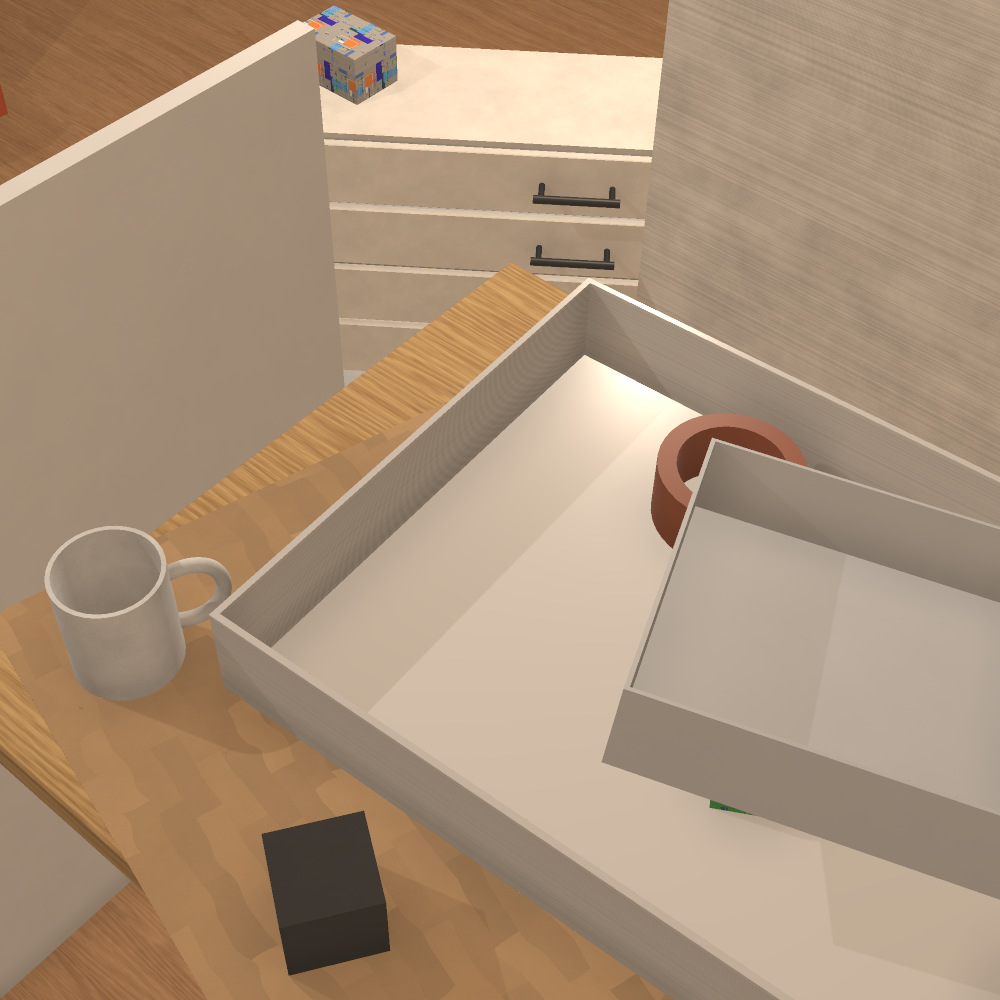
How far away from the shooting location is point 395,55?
1.925 m

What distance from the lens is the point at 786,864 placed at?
0.877 metres

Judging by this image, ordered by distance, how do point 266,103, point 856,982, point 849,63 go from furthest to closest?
point 266,103 → point 849,63 → point 856,982

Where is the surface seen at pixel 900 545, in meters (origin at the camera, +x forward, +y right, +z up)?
(0.961, 0.256, -0.029)

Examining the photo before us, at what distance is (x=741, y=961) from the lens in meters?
0.836

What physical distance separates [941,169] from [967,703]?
486 millimetres

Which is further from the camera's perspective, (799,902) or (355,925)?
(799,902)

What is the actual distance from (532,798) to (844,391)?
63.3 centimetres

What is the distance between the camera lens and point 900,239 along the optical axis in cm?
124.4

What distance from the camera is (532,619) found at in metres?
0.994

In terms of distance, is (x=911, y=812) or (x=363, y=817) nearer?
(x=911, y=812)

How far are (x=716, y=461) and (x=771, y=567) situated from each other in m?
0.076

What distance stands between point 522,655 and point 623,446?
0.204 metres

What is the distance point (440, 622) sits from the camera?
991 mm

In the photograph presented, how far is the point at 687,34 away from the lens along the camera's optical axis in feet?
4.159

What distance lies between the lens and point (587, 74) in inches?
77.68

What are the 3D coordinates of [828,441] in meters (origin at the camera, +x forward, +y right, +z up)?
(1.060, 0.232, 0.041)
